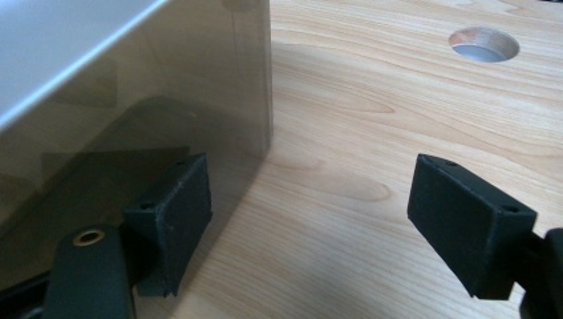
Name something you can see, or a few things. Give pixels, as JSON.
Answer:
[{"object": "container", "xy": [132, 100]}]

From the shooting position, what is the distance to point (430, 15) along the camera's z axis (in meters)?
0.262

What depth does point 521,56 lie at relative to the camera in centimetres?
21.7

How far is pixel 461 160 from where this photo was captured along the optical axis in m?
0.168

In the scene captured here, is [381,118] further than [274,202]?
Yes

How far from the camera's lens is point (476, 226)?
0.071m

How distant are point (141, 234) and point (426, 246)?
13.0 cm

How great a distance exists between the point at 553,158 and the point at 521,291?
3.67 inches

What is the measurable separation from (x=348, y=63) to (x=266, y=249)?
6.34 inches

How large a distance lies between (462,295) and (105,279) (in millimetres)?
140

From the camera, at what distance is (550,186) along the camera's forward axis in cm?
15.3

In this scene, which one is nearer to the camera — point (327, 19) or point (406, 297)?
point (406, 297)

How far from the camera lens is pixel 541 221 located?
0.143m

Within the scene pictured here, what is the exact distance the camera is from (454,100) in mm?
196

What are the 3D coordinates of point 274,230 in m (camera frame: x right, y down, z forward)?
(-0.004, 0.038, 0.153)

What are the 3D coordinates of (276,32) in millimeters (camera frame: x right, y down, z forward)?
(-4, -117, 267)

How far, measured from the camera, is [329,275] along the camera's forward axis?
137mm

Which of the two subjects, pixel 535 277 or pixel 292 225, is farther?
pixel 292 225
